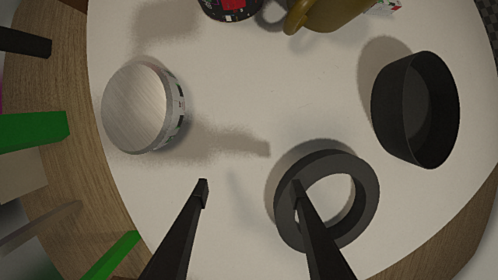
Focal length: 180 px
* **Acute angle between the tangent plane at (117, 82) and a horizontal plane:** 0 degrees
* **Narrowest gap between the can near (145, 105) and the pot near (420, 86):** 19 cm
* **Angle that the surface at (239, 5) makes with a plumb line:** 0 degrees
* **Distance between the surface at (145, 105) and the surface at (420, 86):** 30 cm
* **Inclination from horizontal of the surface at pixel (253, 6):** 90 degrees
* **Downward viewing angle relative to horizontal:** 82 degrees
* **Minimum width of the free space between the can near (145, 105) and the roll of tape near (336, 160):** 11 cm
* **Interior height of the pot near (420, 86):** 5 cm
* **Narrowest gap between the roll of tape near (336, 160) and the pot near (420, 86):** 3 cm
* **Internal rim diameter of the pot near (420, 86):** 12 cm
